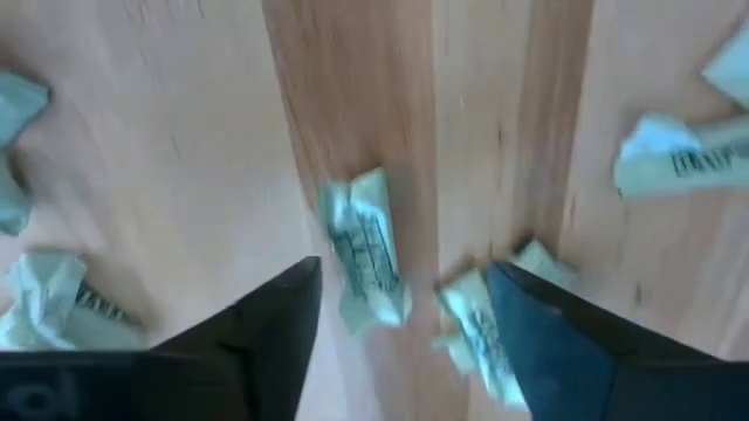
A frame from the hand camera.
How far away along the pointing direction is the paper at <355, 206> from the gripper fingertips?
Around 14 mm forward.

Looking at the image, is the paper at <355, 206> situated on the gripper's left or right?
left

